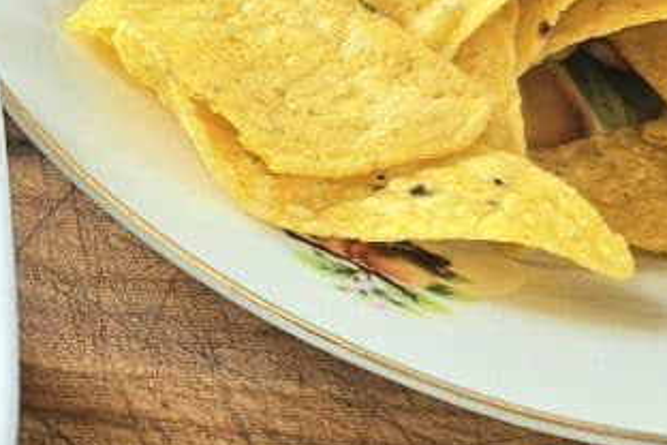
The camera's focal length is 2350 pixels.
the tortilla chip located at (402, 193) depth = 10.6 inches
